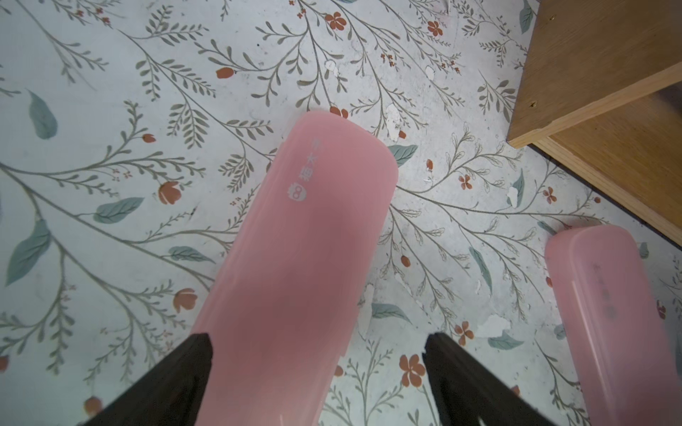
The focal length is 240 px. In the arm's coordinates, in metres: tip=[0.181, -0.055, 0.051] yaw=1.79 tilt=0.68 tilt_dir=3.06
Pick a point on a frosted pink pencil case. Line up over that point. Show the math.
Frosted pink pencil case: at (278, 314)
Going straight down, the gripper lands at: (308, 320)
Gap right in the image ≈ -0.017 m
Gap up in the image ≈ 0.004 m
Image right, in the arm's axes = (cos(yaw), sin(yaw)) = (cos(1.79), sin(1.79)) = (-0.217, 0.976)
Image up, in the arm's axes = (-sin(yaw), cos(yaw)) = (-0.976, -0.217)
Move = gap right × image right + gap up × image up = -0.017 × (-0.217, 0.976) + 0.004 × (-0.976, -0.217) = (0.000, -0.017) m
Goal = tip + move = (0.181, -0.055) + (0.000, -0.017) = (0.181, -0.072) m
Distance to move = √(0.000² + (-0.017)²) = 0.017 m
Lined up to begin with (within 0.02 m)? 0.017 < 0.02, so yes
